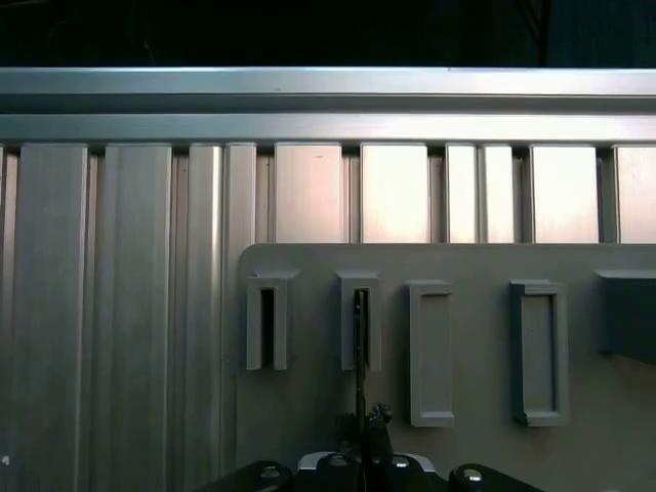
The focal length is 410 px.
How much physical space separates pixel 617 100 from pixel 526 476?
17.6 centimetres

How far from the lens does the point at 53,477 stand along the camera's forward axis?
0.179 m

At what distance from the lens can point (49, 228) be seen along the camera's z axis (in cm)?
18.4

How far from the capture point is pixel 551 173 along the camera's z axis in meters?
0.187

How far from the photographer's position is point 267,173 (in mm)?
188

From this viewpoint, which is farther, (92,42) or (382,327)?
(92,42)

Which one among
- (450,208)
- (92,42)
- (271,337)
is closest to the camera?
(271,337)

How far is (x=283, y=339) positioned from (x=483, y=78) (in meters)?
0.149

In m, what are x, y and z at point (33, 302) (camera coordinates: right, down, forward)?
(-0.133, 0.023, 0.182)

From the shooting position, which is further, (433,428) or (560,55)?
(560,55)

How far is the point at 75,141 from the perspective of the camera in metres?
0.185

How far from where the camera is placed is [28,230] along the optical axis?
18.4cm

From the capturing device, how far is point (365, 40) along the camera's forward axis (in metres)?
0.993

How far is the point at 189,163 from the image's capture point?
0.611 feet

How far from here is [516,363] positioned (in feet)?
0.565

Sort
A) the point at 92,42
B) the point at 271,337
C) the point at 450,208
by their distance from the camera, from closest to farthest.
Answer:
the point at 271,337
the point at 450,208
the point at 92,42

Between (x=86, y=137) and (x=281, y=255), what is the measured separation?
106 mm

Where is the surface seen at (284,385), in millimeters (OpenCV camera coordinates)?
(-18, 58, 176)

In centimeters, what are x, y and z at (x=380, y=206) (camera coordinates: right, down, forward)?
(2.5, -2.0, 18.5)

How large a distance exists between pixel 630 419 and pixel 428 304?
105 mm

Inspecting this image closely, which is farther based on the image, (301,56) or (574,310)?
(301,56)

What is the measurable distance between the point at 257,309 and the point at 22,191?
0.127m

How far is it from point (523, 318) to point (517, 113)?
0.095m
